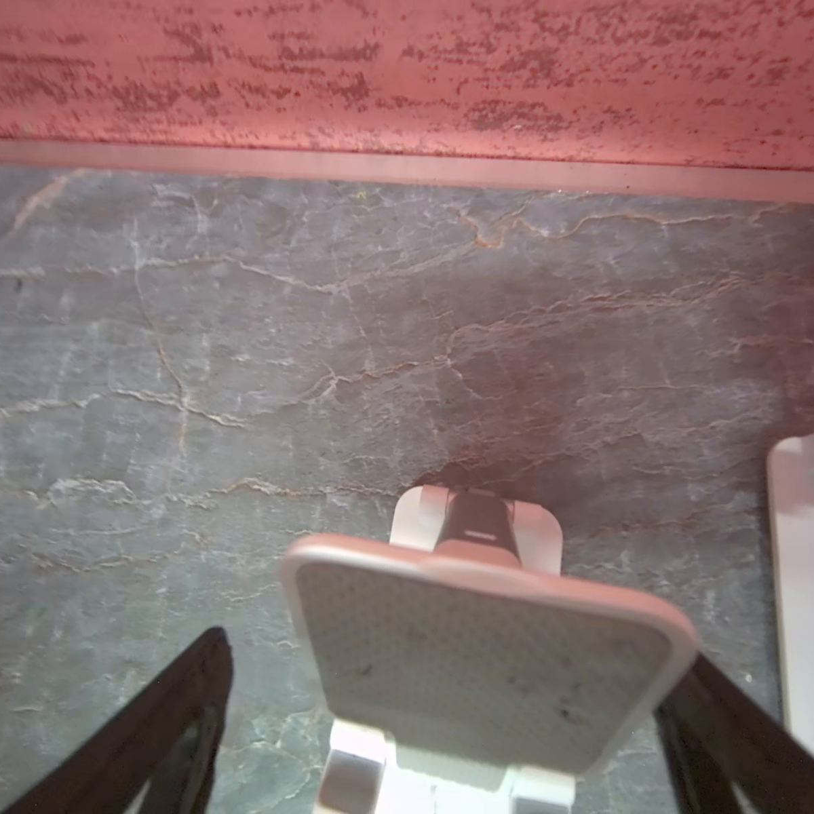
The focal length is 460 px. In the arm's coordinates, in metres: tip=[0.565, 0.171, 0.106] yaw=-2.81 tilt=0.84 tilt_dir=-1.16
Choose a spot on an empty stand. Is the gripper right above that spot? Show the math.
Empty stand: at (491, 635)
Spot straight below the gripper: (425, 656)
Error right in the picture ≈ 0.014 m
Error up in the picture ≈ 0.006 m
Picture right, in the arm's axes = (cos(yaw), sin(yaw)) = (cos(-2.81), sin(-2.81)) = (-0.946, -0.326)
Picture up, in the arm's axes = (-sin(yaw), cos(yaw)) = (0.326, -0.946)
Move = error right × picture right + error up × picture up = 0.014 × (-0.946, -0.326) + 0.006 × (0.326, -0.946) = (-0.011, -0.010) m
New position = tip + move = (0.565, 0.171) + (-0.011, -0.010) = (0.554, 0.161) m
Distance to move = √((-0.011)² + (-0.010)²) = 0.015 m
Lined up (within 0.02 m)? 0.015 < 0.02, so yes
